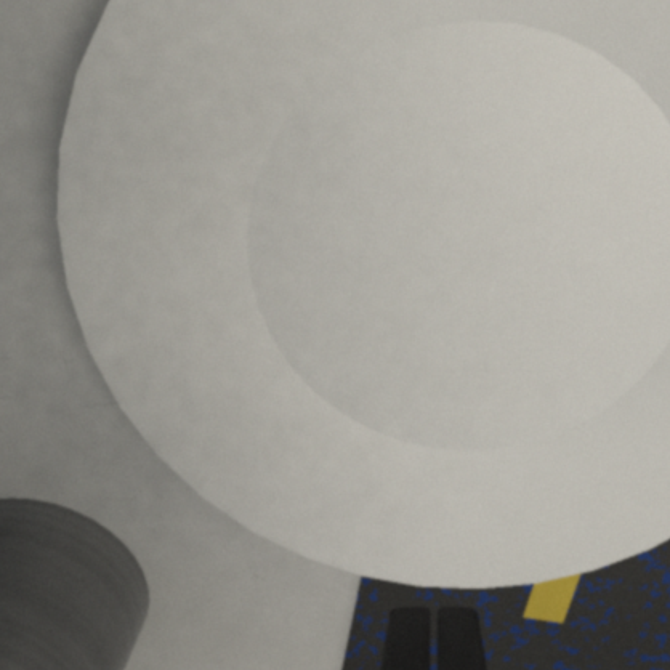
which direction should the robot hand go, and how much, to face the plate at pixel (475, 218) straight on
Report lengths in centimetres. Answer in a sentence. -> Shift it 1.3 cm right and 1.7 cm up.
which direction should the robot hand go, and how much, to face the spot at pixel (63, 212) straight on
Report lengths in centimetres. Answer in a sentence. -> Shift it 10.9 cm left and 2.3 cm up.
Is the plate beyond where the jaws end up after a 40 cm advance along their pointing direction? Answer yes or no. -> no
Tell me how far into the scene the spot at pixel (63, 212) sits, measured from the camera. Report lengths in centimetres. Tell me briefly. -> Around 23.5 cm.
